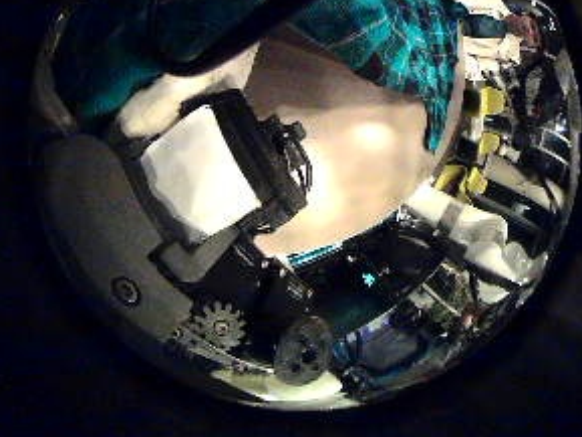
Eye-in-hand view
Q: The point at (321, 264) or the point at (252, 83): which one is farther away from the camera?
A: The point at (321, 264)
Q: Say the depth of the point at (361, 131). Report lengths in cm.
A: 14.6 cm
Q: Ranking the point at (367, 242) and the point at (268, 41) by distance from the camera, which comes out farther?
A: The point at (367, 242)
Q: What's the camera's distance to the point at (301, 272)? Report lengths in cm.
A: 42.9 cm
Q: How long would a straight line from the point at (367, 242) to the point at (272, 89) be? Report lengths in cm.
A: 45.4 cm
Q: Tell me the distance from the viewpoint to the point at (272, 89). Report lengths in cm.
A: 9.6 cm
